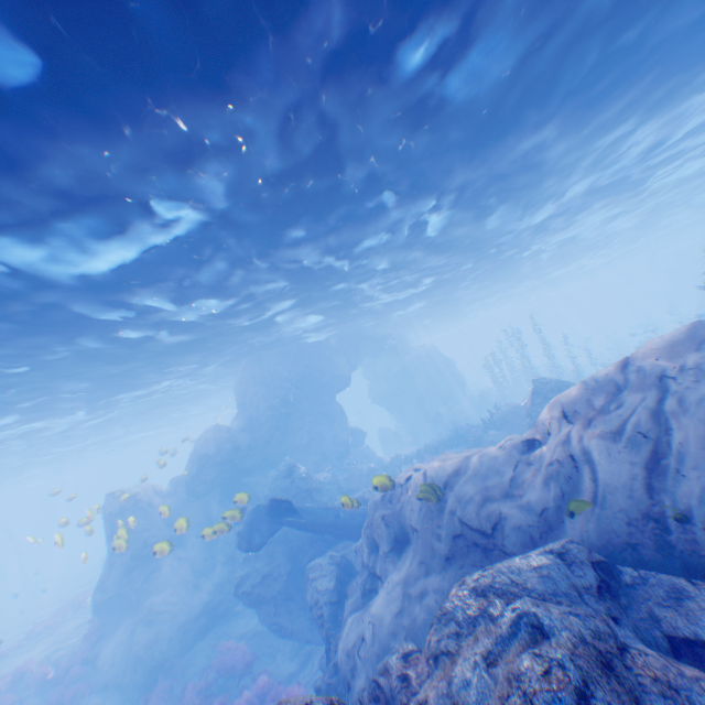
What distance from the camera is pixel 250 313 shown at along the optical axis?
17.9 m

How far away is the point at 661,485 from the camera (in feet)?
18.2

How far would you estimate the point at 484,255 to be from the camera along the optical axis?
2334cm

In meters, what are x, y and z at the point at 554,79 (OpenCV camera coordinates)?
(5.41, -7.30, 9.44)

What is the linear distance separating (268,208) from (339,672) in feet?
40.2

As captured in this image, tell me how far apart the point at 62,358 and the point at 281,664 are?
611 inches

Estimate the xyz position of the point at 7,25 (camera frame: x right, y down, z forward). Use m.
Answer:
(-4.50, -4.26, 4.59)

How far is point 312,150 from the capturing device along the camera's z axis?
8.68 metres

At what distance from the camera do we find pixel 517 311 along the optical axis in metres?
73.7

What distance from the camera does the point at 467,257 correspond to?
2244 cm

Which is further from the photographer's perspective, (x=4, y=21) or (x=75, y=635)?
(x=75, y=635)

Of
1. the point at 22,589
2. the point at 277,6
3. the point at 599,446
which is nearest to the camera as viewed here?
the point at 277,6

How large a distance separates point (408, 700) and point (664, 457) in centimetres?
538

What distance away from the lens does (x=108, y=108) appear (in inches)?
237

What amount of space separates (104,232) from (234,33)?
5739mm

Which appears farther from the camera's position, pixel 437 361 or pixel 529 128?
pixel 437 361

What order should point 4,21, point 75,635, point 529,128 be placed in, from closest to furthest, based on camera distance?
point 4,21
point 529,128
point 75,635

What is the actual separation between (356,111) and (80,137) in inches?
216

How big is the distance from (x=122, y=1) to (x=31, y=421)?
84.7ft

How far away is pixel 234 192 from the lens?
9.09 meters

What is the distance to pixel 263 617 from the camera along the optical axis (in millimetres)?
14508

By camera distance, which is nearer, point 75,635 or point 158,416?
point 75,635

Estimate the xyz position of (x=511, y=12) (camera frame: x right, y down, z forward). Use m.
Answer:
(3.19, -6.81, 7.07)
